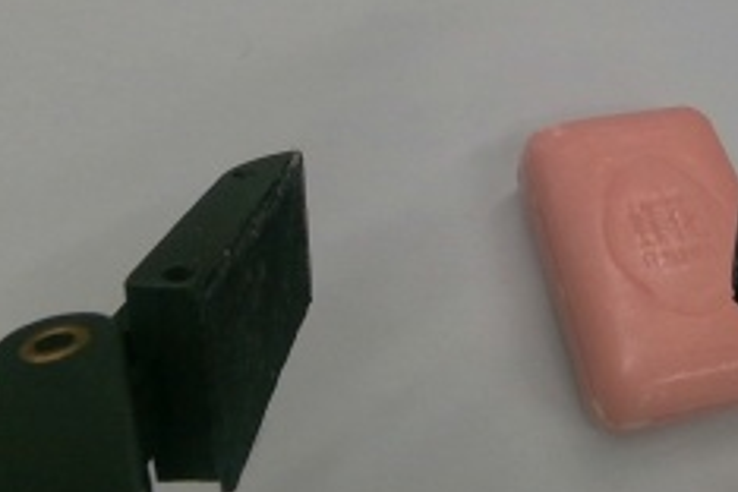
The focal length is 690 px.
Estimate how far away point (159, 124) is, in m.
0.210
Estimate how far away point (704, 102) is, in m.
0.225
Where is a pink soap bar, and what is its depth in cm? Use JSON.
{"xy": [629, 181], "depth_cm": 17.4}
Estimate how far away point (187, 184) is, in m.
0.199
